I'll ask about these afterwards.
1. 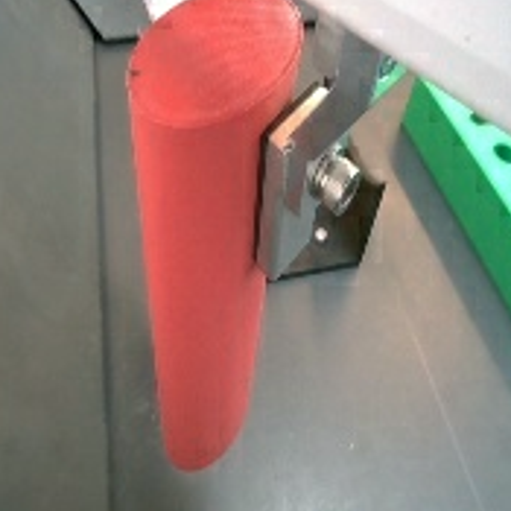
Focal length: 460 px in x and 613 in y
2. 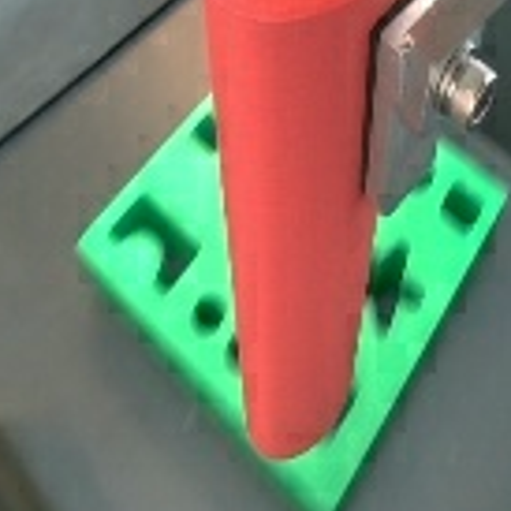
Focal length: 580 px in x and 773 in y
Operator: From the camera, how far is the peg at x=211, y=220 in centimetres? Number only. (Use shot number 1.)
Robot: 11.7
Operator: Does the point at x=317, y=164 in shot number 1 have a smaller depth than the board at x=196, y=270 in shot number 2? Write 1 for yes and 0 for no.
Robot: 1
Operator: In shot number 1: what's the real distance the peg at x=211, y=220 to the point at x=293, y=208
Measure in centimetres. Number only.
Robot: 2.1
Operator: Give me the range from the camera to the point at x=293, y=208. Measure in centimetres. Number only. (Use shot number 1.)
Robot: 12.0
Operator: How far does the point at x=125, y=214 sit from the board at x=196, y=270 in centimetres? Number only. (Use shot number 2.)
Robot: 6.7
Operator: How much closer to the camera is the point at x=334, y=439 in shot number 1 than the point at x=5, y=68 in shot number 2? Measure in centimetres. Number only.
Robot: 19.9
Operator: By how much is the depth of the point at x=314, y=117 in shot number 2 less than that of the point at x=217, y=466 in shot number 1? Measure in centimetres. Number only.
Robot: 19.4
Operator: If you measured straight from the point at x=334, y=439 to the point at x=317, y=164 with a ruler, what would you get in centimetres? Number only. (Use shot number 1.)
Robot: 25.3
